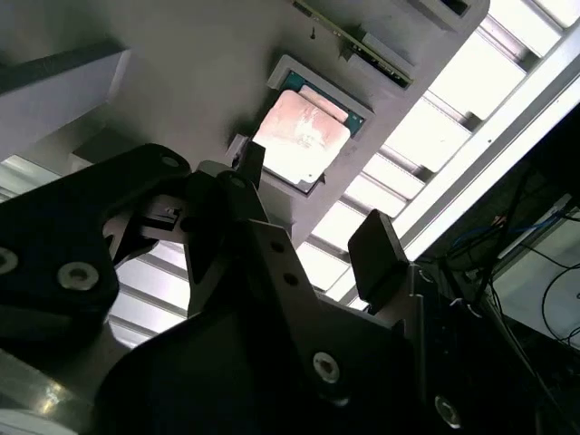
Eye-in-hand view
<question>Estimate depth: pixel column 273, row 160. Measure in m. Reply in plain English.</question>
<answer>Seen from the camera, pixel column 273, row 160 lies at a depth of 0.199 m.</answer>
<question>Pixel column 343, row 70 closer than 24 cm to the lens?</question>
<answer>yes</answer>
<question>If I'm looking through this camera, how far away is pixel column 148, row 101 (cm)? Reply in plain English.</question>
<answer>The depth of pixel column 148, row 101 is 19.7 cm.</answer>
